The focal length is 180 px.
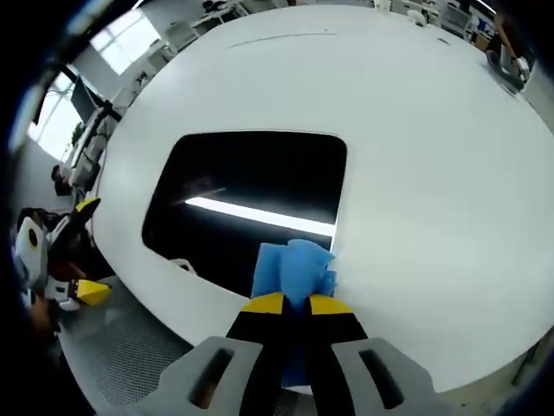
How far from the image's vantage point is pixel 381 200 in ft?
0.456

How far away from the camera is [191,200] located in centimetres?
17.6

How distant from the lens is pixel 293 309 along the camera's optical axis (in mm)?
98

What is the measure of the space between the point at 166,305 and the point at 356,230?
0.697ft

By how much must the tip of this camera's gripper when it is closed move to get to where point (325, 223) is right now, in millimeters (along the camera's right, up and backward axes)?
(19, 46, -12)

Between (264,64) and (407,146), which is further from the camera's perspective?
(264,64)

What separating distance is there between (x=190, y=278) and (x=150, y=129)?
32.2 cm

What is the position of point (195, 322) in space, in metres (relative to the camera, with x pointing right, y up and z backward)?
(-0.092, -0.112, -0.142)

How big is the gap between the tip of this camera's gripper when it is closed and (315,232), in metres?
0.042

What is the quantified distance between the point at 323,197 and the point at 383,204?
0.052 meters

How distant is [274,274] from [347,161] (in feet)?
0.373

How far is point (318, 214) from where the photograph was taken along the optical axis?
0.143 metres

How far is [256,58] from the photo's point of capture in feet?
0.842

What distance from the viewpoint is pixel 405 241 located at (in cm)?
12.5

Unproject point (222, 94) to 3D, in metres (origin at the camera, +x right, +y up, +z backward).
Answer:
(-0.103, 0.185, -0.233)

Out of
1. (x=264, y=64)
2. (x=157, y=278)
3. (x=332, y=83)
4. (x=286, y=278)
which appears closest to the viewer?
(x=286, y=278)

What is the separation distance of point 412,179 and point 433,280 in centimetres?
9.1

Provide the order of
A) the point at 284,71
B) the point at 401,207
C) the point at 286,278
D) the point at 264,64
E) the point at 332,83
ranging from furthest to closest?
the point at 264,64
the point at 284,71
the point at 332,83
the point at 401,207
the point at 286,278

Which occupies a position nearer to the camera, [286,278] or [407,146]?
[286,278]

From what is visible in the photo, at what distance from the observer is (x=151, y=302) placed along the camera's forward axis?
0.158 m

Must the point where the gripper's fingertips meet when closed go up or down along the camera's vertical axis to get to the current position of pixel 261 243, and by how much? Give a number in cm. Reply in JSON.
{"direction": "up", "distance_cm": 3.0}

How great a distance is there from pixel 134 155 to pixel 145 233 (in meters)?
0.202

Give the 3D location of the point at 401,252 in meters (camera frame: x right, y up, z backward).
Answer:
(0.091, -0.033, -0.123)

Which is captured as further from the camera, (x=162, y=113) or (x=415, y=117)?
(x=162, y=113)

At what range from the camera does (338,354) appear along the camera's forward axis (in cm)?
5.3

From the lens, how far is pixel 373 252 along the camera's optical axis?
0.129 metres

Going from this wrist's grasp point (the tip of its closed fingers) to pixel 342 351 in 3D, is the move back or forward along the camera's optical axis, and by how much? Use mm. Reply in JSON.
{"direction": "back", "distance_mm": 74}
